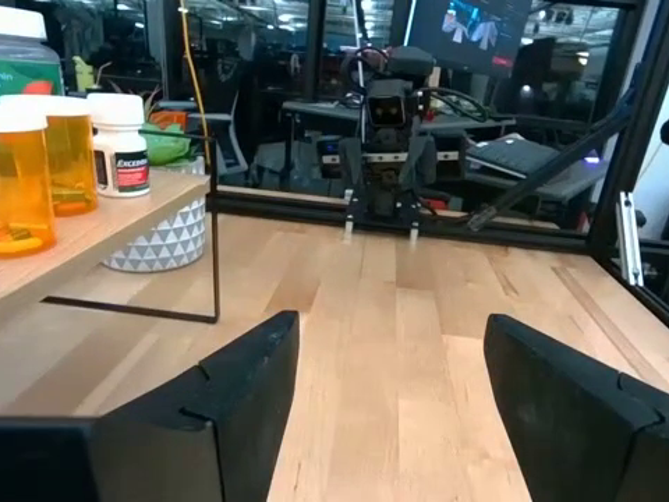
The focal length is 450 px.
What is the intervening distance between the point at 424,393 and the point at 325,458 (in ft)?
0.361

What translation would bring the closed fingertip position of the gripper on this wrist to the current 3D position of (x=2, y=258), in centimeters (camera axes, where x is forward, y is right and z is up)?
(11.0, -17.2, 1.7)

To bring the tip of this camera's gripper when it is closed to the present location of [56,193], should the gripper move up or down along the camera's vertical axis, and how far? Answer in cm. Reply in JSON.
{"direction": "up", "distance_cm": 5.5}

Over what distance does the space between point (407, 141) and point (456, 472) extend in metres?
0.384

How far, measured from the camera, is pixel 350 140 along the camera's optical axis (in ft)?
1.909

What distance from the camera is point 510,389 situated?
8.8 cm

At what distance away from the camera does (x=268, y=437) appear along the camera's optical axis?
0.276ft

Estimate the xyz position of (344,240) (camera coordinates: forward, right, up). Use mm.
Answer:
(715, 18, 16)

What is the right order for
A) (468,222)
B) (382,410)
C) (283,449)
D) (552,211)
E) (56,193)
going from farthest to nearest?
(552,211) > (468,222) > (382,410) > (283,449) > (56,193)

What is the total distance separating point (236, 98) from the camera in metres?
3.012

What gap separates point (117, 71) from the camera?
2.986 m

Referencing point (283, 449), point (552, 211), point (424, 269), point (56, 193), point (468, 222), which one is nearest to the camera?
point (56, 193)

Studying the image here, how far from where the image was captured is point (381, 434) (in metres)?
0.344

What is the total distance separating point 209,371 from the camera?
0.244 ft

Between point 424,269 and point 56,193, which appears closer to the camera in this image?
point 56,193

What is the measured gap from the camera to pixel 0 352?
39.8cm

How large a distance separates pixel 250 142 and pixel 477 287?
280.6cm

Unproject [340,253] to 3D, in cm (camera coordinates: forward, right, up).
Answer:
(66.3, 1.0, -0.3)

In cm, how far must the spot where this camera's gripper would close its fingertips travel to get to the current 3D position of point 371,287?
45.7

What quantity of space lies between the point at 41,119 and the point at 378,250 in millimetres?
520

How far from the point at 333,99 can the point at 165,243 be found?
908mm

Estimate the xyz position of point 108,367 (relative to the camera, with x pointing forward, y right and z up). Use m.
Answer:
(0.385, -0.190, -0.098)

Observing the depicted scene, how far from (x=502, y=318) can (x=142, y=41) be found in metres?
3.451

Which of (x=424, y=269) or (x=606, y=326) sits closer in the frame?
(x=606, y=326)

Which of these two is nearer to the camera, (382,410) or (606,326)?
(382,410)

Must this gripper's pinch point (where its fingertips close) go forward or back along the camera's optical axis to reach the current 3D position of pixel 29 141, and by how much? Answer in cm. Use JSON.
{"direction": "forward", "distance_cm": 10.2}

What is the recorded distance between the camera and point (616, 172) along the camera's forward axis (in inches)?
26.95
